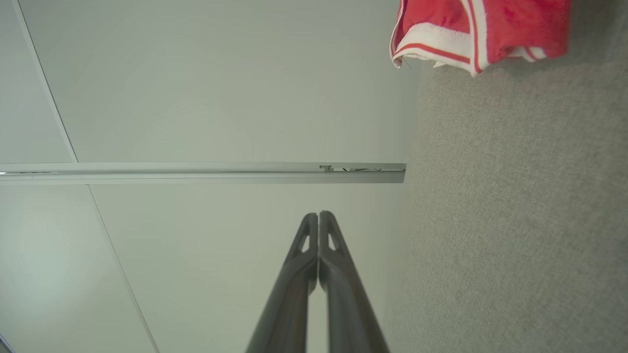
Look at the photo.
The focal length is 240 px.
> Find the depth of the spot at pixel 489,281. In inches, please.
7.1in.
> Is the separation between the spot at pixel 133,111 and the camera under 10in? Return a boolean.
False
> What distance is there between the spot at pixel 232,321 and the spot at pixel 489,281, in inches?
42.2in.
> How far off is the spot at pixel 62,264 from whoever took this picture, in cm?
89.4cm.
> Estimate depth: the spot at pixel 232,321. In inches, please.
38.6in.
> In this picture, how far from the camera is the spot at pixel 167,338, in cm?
102.8cm.
